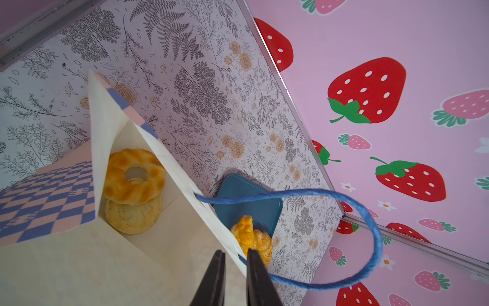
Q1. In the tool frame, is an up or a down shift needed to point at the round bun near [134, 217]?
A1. Down

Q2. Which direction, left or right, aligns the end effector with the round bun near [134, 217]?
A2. Left

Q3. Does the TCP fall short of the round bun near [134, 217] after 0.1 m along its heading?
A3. Yes

